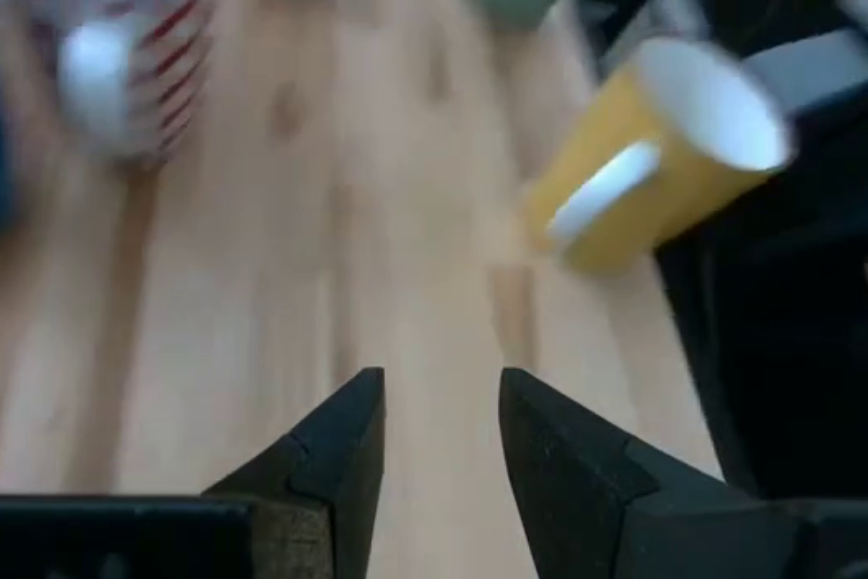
Q: Asked to hand over the left-hand one of the two as seen in the picture, which would you give, the red-and-white patterned mug near (122, 46) or the white handle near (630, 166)?
A: The red-and-white patterned mug
Q: If a robot told to pick up whichever of the red-and-white patterned mug near (122, 46) or the white handle is on the right grabbed the wrong one, which did it grab?
A: The red-and-white patterned mug
Q: Cutting the print down the middle and keeping only the right piece, would you still have most of the yellow mug near (681, 140)?
A: Yes
